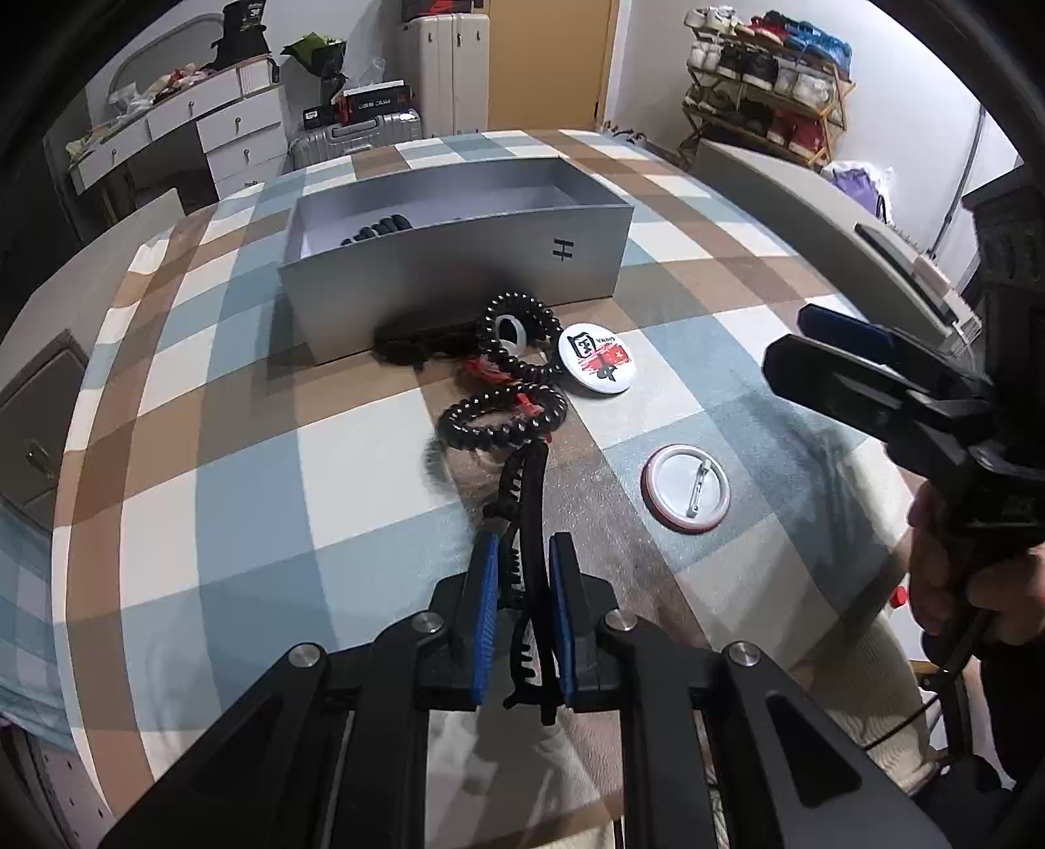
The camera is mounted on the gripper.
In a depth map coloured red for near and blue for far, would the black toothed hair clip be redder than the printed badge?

Yes.

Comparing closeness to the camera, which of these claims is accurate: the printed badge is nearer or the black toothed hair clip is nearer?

The black toothed hair clip is nearer.

